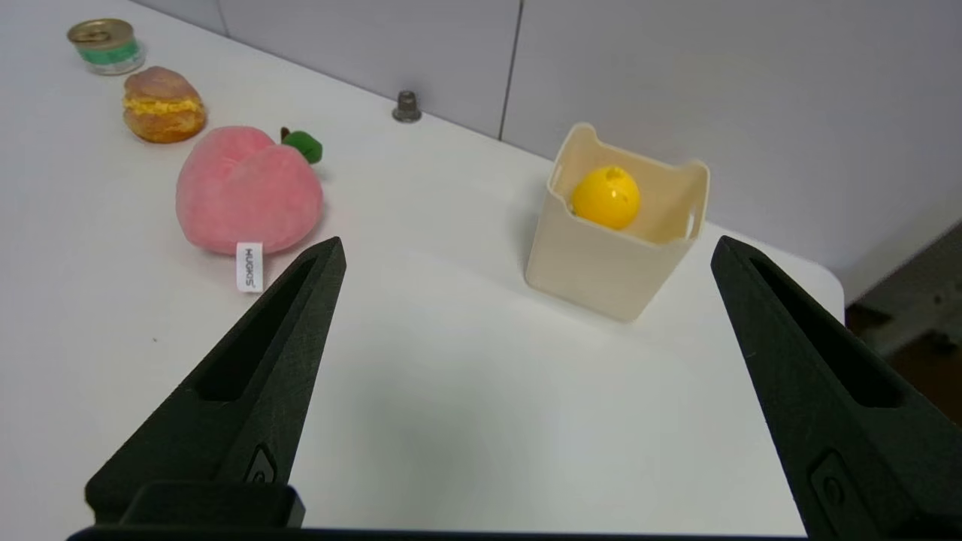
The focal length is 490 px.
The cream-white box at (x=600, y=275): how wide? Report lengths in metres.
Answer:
0.113 metres
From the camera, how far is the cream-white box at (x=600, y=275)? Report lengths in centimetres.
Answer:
40.9 centimetres
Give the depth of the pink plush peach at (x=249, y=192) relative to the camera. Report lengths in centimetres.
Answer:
39.5 centimetres
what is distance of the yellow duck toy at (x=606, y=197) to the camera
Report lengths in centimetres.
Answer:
39.1 centimetres
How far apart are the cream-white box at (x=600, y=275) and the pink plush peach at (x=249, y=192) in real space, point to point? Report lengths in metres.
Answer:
0.297 metres
